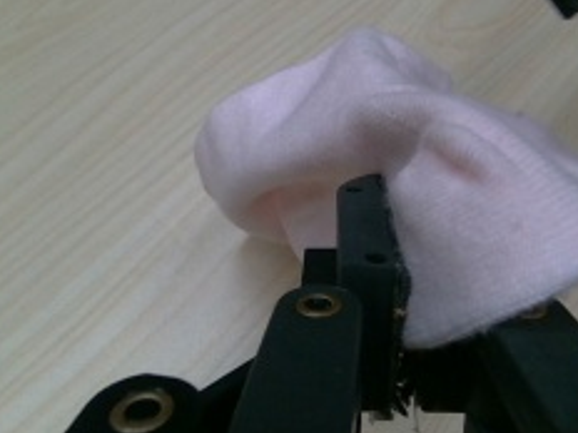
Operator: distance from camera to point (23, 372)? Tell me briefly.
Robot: I'd say 19.1 centimetres.
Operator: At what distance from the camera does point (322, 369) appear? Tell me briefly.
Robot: Depth: 6.1 centimetres.
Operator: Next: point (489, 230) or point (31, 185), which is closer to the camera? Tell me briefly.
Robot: Point (489, 230) is nearer the lens.
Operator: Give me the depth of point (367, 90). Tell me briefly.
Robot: Somewhere near 9.4 centimetres.
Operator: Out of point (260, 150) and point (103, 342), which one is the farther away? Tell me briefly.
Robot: Point (103, 342) is more distant.
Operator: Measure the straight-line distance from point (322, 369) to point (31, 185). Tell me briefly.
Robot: Around 20.6 centimetres.
